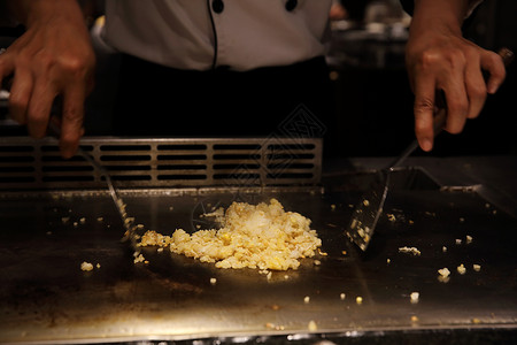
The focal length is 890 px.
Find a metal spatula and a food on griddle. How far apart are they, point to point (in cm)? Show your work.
Metal spatula: at (110, 188), depth ≈ 104.6 cm
Food on griddle: at (246, 238), depth ≈ 97.2 cm
Gap in the image plane ≈ 17.0 cm
Depth gap = 104.6 − 97.2 = 7.4 cm
Distance = √(gap in the image plane² + depth gap²) = √(17.0² + 7.4²) = 18.5 cm
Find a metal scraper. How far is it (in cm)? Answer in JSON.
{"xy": [383, 182], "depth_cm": 103.1}
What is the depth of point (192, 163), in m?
1.153
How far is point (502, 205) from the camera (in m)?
1.117
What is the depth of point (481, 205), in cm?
111.8
